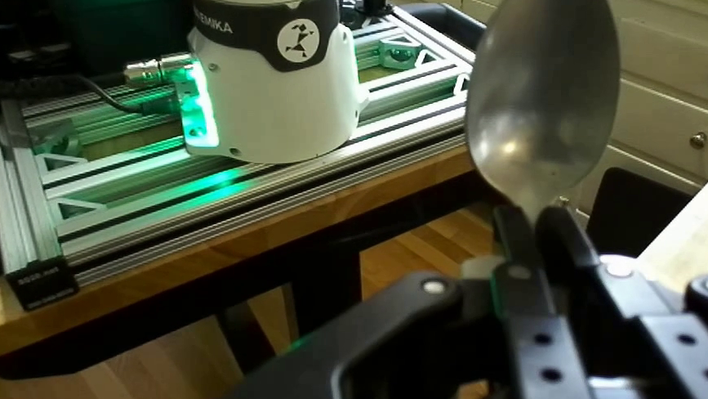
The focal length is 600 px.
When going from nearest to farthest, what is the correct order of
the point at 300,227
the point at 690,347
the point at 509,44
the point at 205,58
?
the point at 690,347 < the point at 509,44 < the point at 205,58 < the point at 300,227

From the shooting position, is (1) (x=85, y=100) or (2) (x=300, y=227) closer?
(2) (x=300, y=227)

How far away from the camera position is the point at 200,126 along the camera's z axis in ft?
1.890

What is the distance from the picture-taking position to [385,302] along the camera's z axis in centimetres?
11.5

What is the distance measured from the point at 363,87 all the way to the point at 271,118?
0.526 feet

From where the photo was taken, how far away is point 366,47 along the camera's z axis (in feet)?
2.431

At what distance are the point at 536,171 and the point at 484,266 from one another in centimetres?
4.1

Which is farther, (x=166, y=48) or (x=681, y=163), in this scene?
(x=681, y=163)

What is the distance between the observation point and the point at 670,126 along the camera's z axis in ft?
3.780

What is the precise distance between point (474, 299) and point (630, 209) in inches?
49.67

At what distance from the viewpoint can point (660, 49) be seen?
1096 mm

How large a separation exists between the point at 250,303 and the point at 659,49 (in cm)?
112.6

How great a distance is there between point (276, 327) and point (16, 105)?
1002 mm

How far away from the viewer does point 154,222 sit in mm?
496

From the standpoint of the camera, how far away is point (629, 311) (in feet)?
0.347

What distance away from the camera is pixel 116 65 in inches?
25.90

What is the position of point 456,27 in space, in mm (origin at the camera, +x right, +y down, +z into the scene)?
(135, -227, 775)

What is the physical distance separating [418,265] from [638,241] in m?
0.646

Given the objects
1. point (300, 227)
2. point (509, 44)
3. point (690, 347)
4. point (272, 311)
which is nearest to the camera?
point (690, 347)

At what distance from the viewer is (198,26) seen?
0.510 m

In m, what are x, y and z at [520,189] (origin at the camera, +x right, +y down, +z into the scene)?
(0.047, -0.003, 0.165)

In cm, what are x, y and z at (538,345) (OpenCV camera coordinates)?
(2.9, 2.3, 9.3)

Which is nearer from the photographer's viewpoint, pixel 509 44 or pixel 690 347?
pixel 690 347
